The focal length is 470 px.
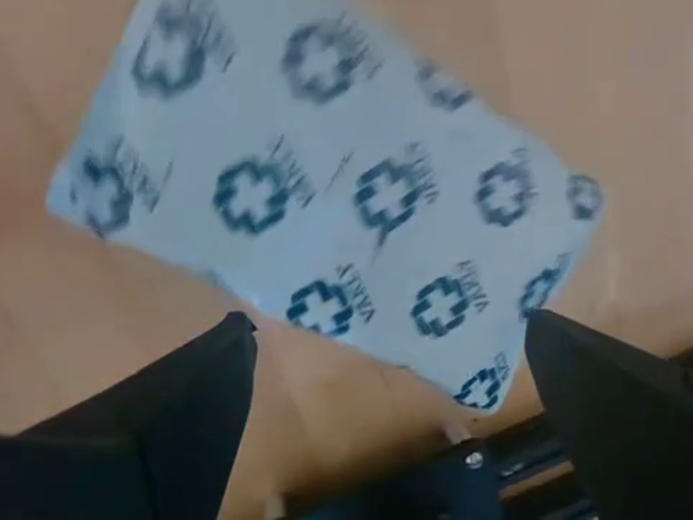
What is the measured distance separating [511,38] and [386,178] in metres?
0.08

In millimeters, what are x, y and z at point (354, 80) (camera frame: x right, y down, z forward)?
(3, -71, 186)

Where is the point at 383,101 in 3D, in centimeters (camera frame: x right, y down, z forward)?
(1.5, -6.4, 19.1)

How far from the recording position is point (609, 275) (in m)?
0.24

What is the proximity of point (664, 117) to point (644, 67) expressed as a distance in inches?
1.11

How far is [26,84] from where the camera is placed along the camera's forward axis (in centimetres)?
16.2

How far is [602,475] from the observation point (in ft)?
0.25

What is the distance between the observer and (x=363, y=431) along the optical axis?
0.774ft

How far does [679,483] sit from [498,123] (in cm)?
17.1

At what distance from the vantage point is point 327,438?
23.2 cm

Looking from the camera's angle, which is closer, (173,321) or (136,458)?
(136,458)

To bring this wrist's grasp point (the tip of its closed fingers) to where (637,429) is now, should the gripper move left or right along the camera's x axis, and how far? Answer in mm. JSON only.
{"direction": "right", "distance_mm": 33}

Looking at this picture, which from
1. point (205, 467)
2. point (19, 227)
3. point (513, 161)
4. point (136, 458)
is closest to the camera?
point (136, 458)

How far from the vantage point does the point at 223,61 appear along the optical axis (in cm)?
17.3

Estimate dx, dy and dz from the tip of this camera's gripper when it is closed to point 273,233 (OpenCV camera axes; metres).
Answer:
(-0.040, -0.030, 0.086)

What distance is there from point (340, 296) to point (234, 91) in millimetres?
95

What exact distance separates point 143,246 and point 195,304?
32 millimetres

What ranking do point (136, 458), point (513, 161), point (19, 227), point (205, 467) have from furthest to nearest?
point (513, 161), point (19, 227), point (205, 467), point (136, 458)

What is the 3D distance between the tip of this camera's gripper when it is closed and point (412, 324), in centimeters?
11.7

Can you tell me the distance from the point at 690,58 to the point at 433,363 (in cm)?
18.9

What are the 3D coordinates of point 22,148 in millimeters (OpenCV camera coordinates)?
(-117, -40, 167)

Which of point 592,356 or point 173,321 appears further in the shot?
point 173,321

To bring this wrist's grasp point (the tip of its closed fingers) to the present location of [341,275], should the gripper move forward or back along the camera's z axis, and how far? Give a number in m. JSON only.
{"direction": "forward", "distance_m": 0.099}

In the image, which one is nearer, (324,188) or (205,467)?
(205,467)

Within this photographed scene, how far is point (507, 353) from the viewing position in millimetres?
241

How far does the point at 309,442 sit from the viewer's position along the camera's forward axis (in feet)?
0.76

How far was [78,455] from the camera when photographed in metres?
0.05
